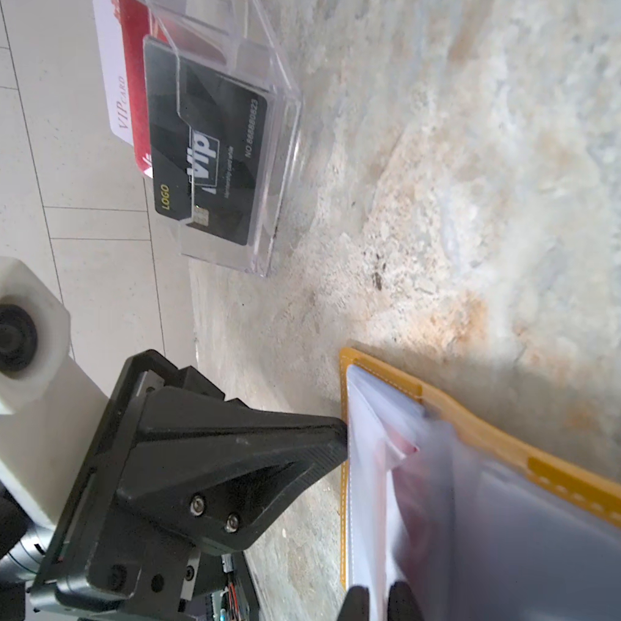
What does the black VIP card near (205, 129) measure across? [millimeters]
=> 56 millimeters
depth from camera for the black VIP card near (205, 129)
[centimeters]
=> 20.0 centimeters
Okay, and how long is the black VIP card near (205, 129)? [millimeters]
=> 82 millimeters
